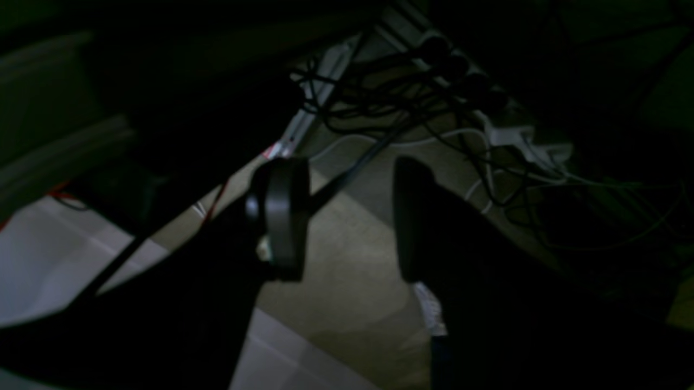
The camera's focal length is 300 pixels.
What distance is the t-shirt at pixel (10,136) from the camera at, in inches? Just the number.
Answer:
t-shirt not visible
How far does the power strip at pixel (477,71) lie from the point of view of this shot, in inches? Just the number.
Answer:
18.4
